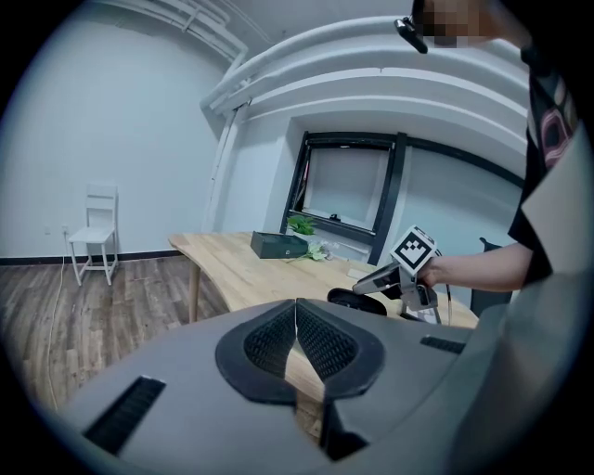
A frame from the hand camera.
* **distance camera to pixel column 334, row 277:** 546 mm
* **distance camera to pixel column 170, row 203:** 1306 mm
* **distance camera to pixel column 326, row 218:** 1340 mm
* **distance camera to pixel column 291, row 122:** 1123 mm
